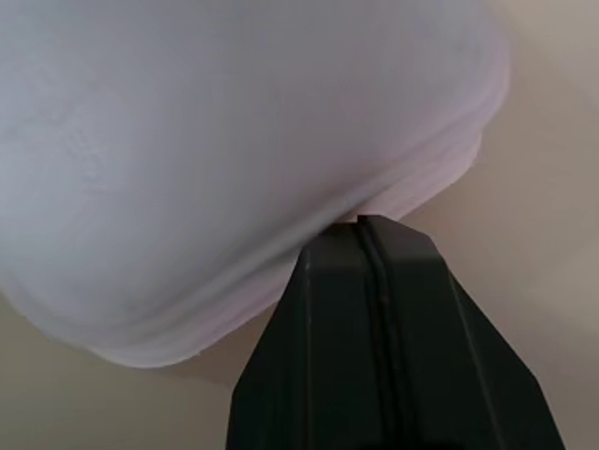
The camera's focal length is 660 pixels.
the surface at (141, 4) depth	3.7 inches
the surface at (0, 161) depth from viewpoint	3.4 inches
measured depth of the surface at (62, 169)	3.4 inches
the surface at (222, 32) / the surface at (62, 169) distance	1.2 inches
the surface at (222, 32) z-depth	3.6 inches
distance camera to the surface at (384, 70)	3.6 inches
